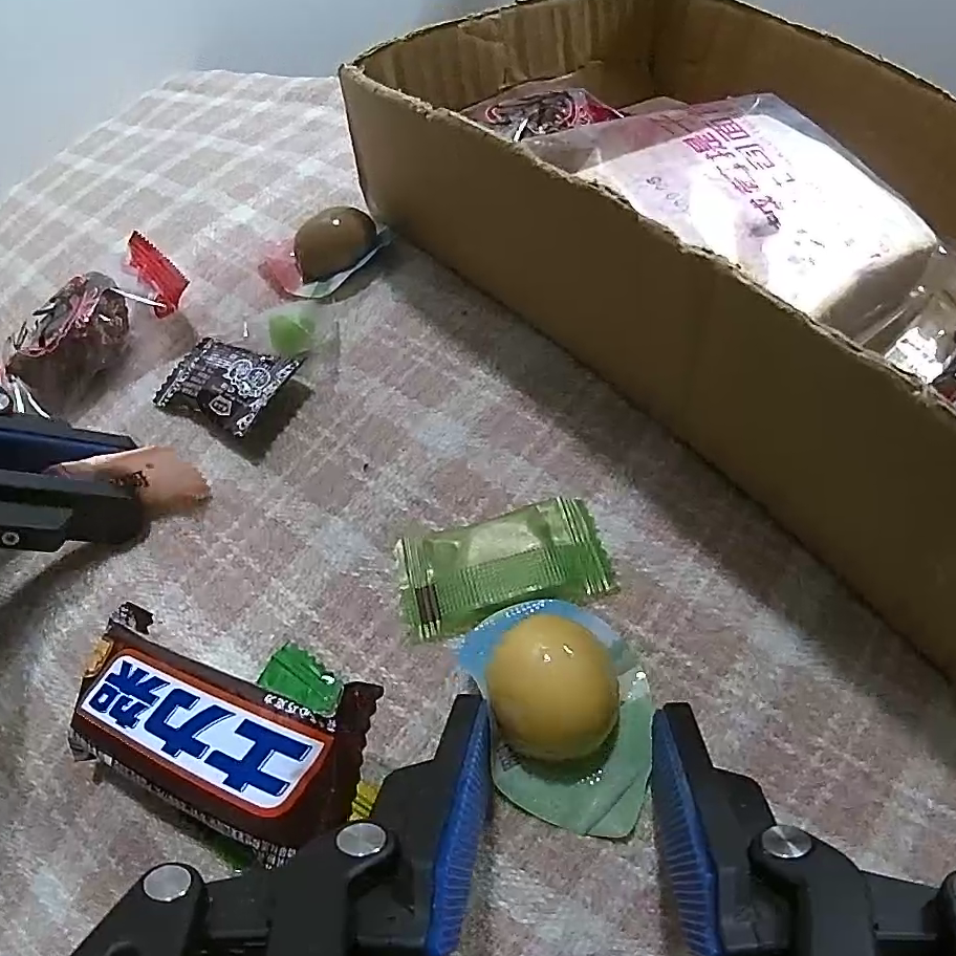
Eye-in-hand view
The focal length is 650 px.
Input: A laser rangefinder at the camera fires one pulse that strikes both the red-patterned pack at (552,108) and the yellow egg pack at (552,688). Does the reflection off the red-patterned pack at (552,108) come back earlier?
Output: no
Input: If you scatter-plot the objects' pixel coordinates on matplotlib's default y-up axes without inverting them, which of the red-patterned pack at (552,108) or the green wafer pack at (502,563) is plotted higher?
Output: the green wafer pack
